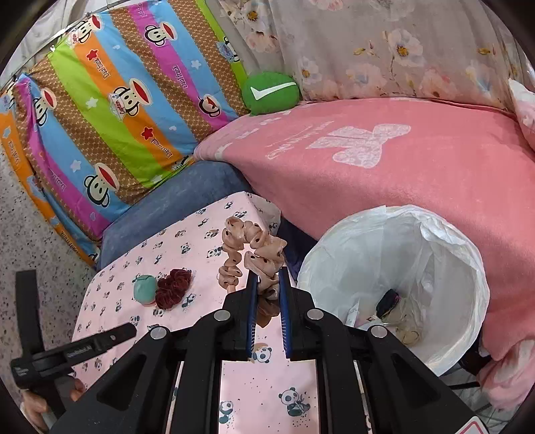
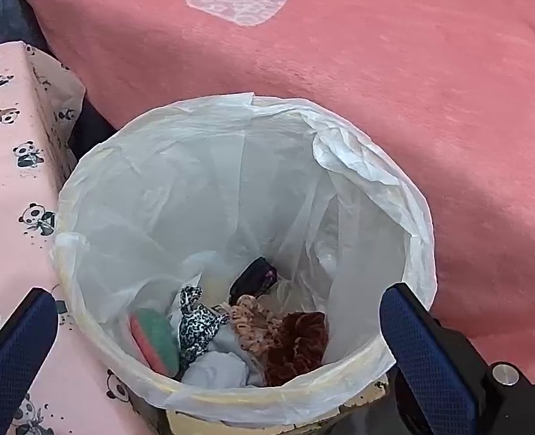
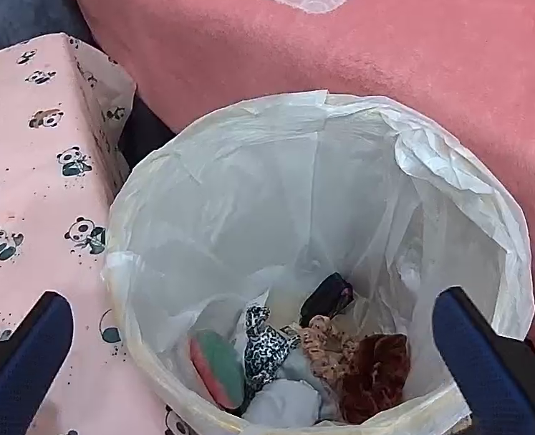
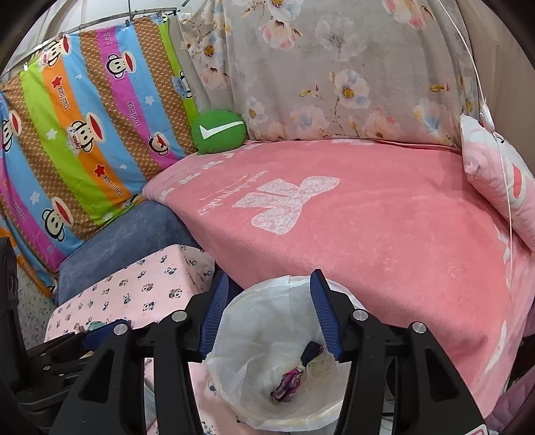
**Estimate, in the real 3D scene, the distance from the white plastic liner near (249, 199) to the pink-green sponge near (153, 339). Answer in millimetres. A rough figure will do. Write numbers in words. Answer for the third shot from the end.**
one hundred sixty-eight millimetres

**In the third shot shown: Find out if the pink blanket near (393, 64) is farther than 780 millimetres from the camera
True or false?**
false

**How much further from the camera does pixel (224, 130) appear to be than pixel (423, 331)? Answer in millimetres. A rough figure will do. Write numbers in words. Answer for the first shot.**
eight hundred three millimetres

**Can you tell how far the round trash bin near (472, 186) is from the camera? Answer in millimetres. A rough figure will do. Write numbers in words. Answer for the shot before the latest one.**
two hundred sixty-six millimetres

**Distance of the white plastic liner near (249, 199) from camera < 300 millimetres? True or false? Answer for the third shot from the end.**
false

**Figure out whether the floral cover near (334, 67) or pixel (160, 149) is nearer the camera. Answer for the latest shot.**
the floral cover near (334, 67)

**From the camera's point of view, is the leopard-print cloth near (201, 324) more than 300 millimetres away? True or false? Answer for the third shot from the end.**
true

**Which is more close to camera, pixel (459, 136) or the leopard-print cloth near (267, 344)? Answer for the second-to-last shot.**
pixel (459, 136)

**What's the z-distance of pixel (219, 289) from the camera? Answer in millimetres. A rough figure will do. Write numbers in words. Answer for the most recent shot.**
one hundred five millimetres

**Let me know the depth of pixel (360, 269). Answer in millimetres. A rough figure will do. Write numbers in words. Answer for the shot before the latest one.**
four hundred thirty-one millimetres

